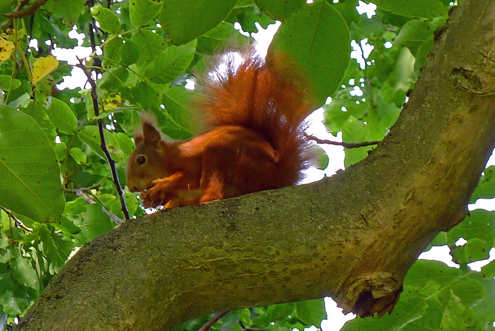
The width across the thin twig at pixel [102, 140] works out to 0.005 m.
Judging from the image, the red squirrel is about 0.221 m long.
